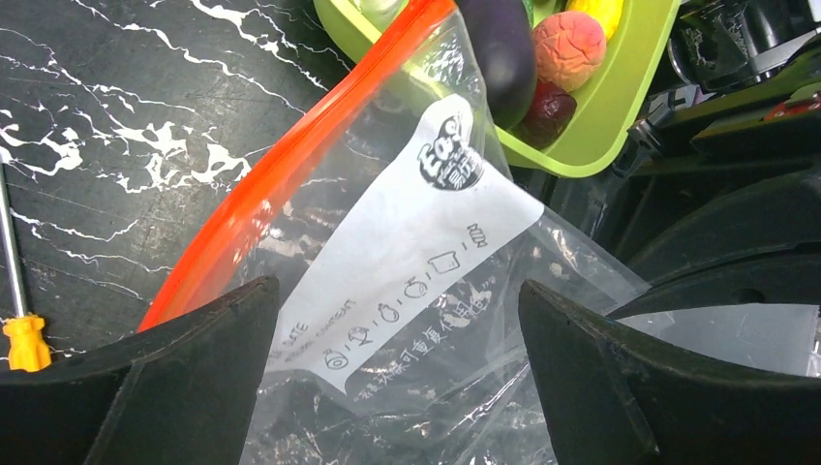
The TCP must translate sideways to align with the yellow screwdriver, by 0.20m to the left.
From the viewpoint of this photo, the yellow screwdriver is 0.23m away.
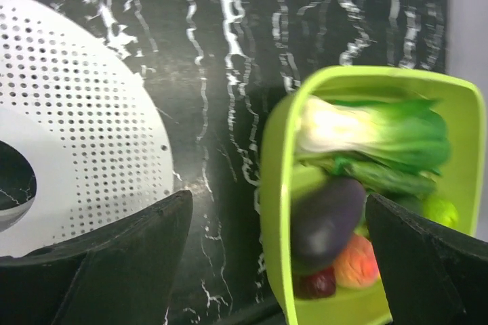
The TCP must translate sideways to align with the purple eggplant seen at x=328, y=211, by 0.05m to the right.
From the viewpoint of this photo, the purple eggplant seen at x=328, y=211 is 0.28m away.
